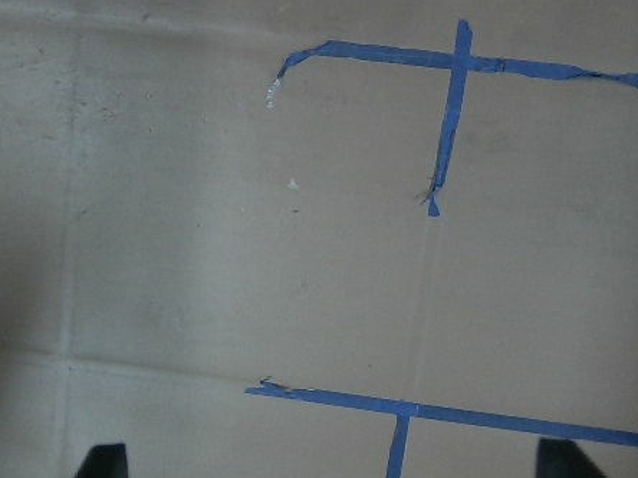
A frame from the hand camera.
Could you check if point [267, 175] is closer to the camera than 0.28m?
No.
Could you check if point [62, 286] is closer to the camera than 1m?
Yes.
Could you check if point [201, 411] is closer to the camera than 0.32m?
No.
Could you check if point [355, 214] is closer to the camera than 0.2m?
No.
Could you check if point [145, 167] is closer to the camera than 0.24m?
No.
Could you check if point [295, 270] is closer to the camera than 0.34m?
No.
